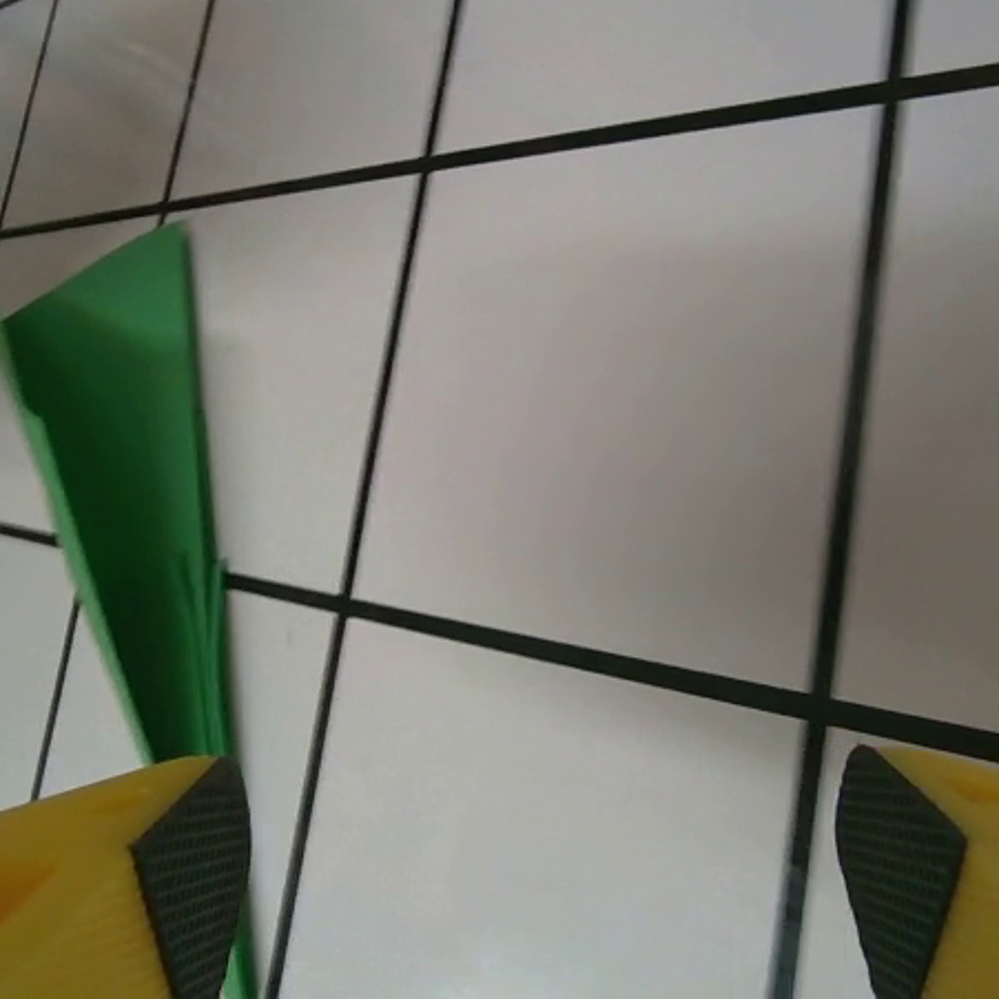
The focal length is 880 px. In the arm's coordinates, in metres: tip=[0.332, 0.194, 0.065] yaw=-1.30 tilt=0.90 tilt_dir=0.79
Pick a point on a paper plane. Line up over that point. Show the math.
Paper plane: pixel (125, 490)
Where the gripper would land: (727, 775)
Offset right in the image ≈ -0.158 m
Offset up in the image ≈ 0.071 m
Image right, in the arm's axes = (cos(yaw), sin(yaw)) = (cos(-1.30), sin(-1.30)) = (0.267, -0.964)
Image up, in the arm's axes = (-sin(yaw), cos(yaw)) = (0.964, 0.267)
Move = offset right × image right + offset up × image up = -0.158 × (0.267, -0.964) + 0.071 × (0.964, 0.267) = (0.026, 0.171) m
Goal = tip + move = (0.332, 0.194) + (0.026, 0.171) = (0.358, 0.365) m
Distance to move = √(0.026² + 0.171²) = 0.173 m
Already lined up (within 0.02 m)? 0.173 ≥ 0.02, so no
